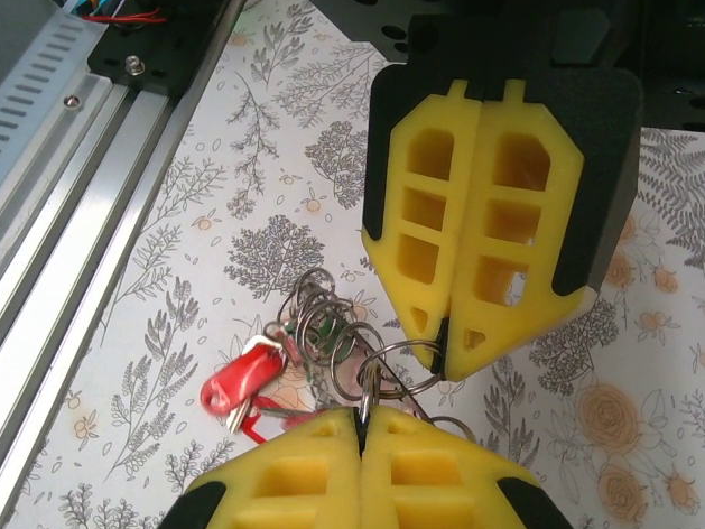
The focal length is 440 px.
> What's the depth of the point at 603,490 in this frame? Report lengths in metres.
About 0.247 m from the camera.
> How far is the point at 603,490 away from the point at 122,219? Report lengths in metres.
0.331 m or so.
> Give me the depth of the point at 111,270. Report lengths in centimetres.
Maybe 26.1 cm.
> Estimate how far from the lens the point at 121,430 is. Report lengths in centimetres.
I'd say 22.7 cm.
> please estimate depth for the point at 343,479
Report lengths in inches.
I'd say 2.5 in.
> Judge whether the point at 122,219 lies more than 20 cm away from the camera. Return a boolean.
True
